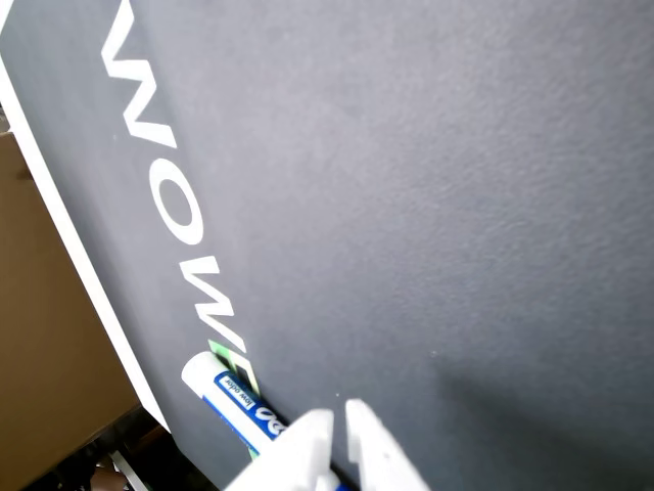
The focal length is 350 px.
Of the surface at <503, 384> and the marker, which is a longer way from the camera? Answer in a sentence. The marker is deeper.
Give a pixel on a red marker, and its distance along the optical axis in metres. I can't spot any red marker.
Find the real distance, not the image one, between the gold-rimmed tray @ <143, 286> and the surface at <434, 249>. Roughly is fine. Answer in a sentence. I'd need a view that shows the gold-rimmed tray, and this one doesn't.
Tell me which of the surface at <106, 288> and the surface at <123, 186> is more distant from the lens. Tell me briefly. the surface at <106, 288>
